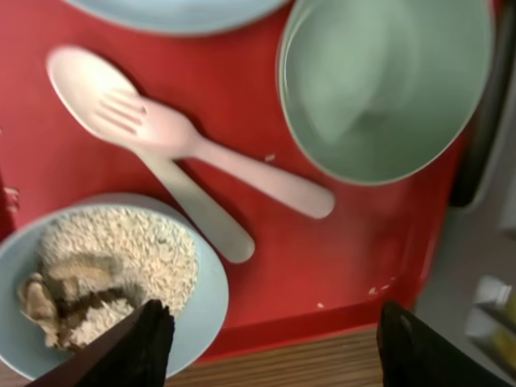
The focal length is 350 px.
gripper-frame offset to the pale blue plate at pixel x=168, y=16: 5 centimeters to the left / 8 centimeters up / 12 centimeters forward
